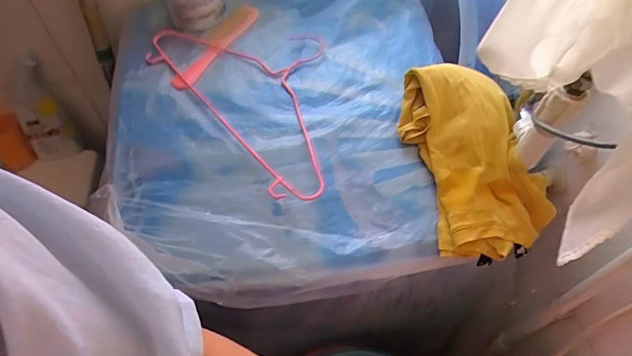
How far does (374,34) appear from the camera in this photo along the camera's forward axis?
72.2cm

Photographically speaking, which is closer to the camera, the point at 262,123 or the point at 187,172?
the point at 187,172

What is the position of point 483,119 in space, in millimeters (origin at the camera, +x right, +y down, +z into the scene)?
(218, -76, 530)

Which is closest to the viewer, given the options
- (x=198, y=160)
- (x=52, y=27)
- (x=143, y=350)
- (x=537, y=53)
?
(x=143, y=350)

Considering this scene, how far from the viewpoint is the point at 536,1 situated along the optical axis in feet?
0.912

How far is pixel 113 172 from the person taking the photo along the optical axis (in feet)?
1.827

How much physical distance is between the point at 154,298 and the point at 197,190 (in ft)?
0.877

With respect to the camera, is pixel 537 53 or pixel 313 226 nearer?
pixel 537 53

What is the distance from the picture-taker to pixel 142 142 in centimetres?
58.0

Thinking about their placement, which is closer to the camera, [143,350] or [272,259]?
[143,350]

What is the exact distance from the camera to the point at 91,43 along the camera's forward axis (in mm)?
743

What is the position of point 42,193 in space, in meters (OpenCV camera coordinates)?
(-0.176, 0.010, 0.261)

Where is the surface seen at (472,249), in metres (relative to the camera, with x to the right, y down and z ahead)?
(0.195, 0.090, 0.508)

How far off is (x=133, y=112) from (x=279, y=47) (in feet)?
0.806

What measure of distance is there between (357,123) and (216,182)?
0.214m

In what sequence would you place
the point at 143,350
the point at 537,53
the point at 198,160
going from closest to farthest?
1. the point at 143,350
2. the point at 537,53
3. the point at 198,160

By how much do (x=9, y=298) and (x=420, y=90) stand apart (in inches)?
19.88

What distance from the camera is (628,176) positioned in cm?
28.3

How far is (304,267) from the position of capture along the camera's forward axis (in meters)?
0.486

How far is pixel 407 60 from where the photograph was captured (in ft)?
2.168

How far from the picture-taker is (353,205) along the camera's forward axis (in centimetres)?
53.3

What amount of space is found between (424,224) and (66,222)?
0.403 metres

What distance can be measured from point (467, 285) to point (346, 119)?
0.313 metres
